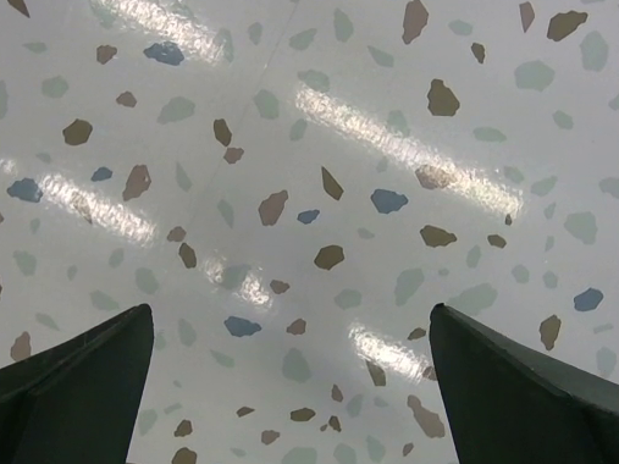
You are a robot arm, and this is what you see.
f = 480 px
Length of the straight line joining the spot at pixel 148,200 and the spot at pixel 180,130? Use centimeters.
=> approx. 4.0 cm
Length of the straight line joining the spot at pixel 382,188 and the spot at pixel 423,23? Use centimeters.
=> approx. 8.2 cm
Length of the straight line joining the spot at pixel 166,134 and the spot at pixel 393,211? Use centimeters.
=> approx. 12.3 cm
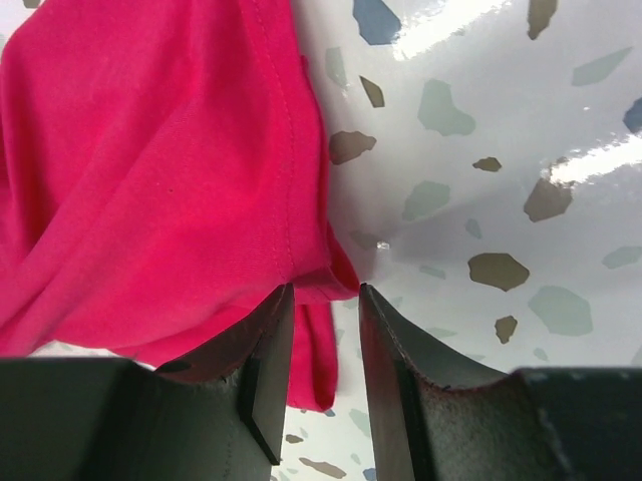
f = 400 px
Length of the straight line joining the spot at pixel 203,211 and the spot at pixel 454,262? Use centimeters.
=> approx. 11.1 cm
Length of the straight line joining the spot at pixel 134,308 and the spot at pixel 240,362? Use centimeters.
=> approx. 16.7 cm
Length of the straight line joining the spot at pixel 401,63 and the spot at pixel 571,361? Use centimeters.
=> approx. 12.8 cm
